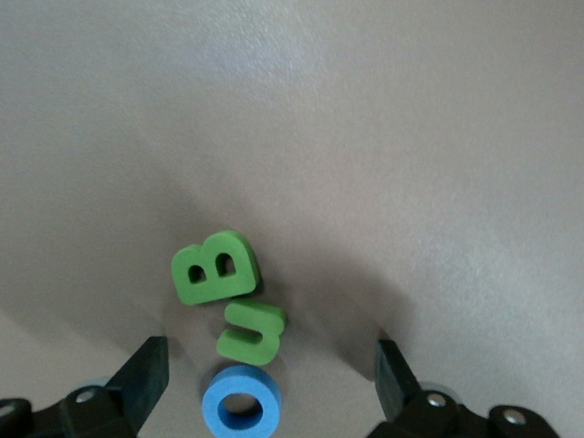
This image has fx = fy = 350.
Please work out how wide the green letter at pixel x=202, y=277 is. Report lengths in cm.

3.2

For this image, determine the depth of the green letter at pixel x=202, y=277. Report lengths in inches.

5.5

